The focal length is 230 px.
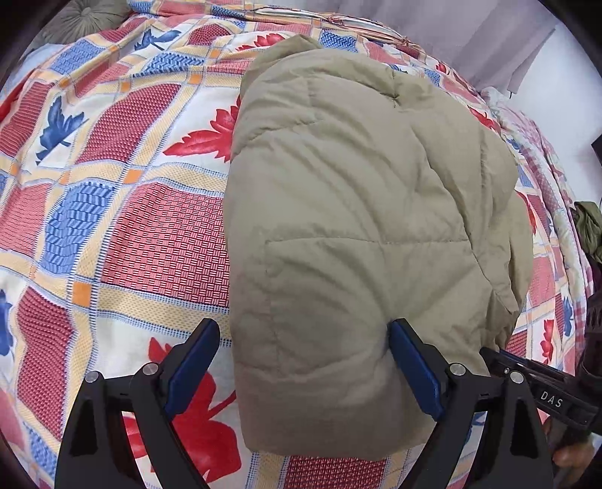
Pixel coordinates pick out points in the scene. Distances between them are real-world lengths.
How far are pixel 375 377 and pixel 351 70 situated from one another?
0.668 ft

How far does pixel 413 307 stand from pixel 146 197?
221mm

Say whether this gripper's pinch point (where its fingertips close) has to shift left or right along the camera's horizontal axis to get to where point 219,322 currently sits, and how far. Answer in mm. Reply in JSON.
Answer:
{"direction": "left", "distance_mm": 60}

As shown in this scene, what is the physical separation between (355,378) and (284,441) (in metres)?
0.048

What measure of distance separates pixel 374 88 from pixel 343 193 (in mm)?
105

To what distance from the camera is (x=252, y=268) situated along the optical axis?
3.77 inches

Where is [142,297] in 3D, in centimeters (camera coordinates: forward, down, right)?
(14.5, 3.1, -12.2)

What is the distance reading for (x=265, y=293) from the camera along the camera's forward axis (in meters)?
0.093

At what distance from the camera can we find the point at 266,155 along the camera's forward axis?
0.116 m

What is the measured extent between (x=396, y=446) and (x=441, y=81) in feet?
2.649

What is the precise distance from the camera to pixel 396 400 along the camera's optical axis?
0.317ft

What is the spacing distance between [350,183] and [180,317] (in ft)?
0.473

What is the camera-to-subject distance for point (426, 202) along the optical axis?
117 millimetres

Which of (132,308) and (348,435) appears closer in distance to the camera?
(348,435)

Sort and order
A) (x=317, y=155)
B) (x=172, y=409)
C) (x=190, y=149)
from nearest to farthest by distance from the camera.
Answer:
(x=172, y=409) < (x=317, y=155) < (x=190, y=149)

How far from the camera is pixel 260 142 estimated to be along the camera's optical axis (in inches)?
4.75

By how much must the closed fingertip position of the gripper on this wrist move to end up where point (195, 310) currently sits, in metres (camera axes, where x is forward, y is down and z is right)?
(0.025, 0.004, -0.079)

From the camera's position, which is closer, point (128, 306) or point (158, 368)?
point (158, 368)

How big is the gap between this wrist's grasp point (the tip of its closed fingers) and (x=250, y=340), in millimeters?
43

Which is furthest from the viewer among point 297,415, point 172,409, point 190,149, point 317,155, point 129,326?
point 190,149

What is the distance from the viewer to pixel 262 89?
0.447 ft

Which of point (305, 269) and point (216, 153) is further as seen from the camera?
point (216, 153)

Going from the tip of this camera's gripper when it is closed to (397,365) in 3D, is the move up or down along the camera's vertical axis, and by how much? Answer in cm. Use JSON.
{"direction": "down", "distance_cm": 1.9}

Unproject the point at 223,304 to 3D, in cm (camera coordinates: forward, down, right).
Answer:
(16.3, 3.4, -5.9)

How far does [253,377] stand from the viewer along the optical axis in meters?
0.092

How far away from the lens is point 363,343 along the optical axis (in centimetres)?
9.4

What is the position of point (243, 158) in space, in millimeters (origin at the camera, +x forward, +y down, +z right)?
(124, -57, -35)
